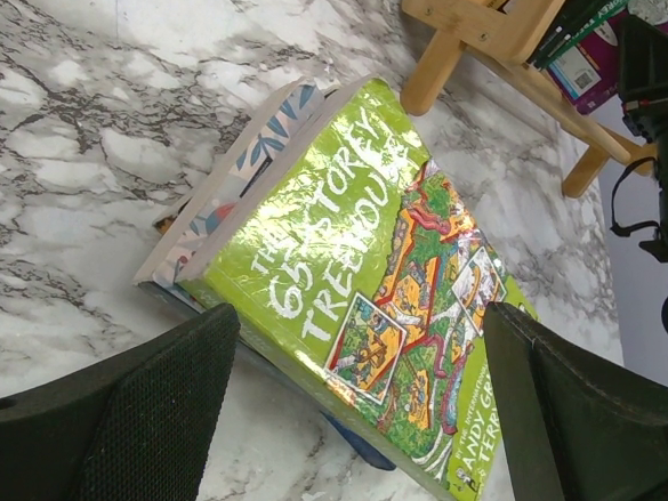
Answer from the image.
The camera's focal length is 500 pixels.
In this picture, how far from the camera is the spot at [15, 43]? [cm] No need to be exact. It's about 23 centimeters away.
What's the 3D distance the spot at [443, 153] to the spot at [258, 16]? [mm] Just about 208 millimeters.
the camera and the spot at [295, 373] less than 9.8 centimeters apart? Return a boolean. false
